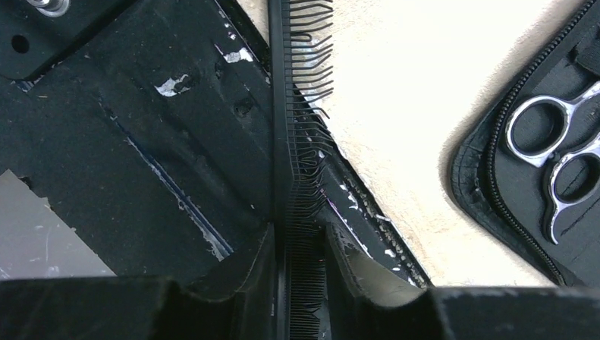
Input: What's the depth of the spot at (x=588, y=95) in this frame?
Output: Roughly 5.0 inches
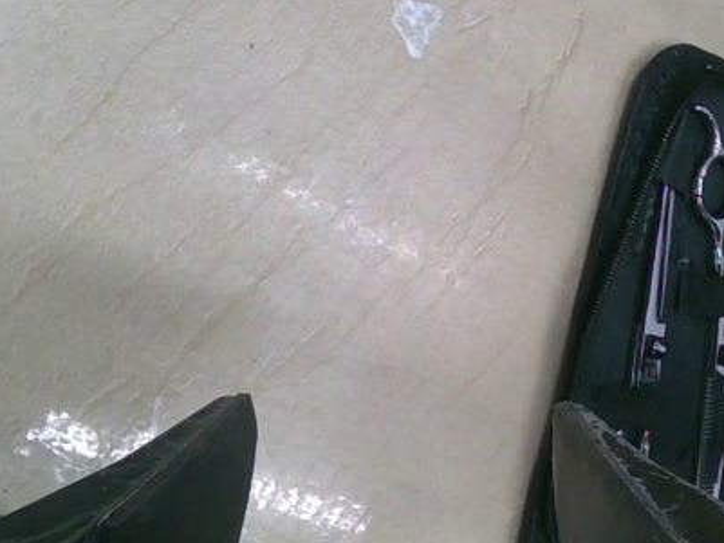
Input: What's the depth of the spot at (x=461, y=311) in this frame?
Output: Roughly 10.1 inches
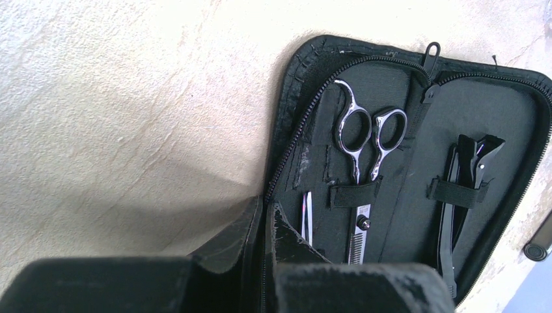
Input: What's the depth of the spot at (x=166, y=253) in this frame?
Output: Roughly 5.3 inches
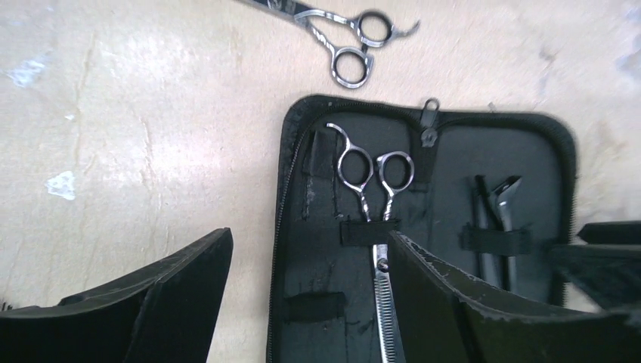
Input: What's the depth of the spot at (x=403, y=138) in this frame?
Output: Roughly 8.6 inches
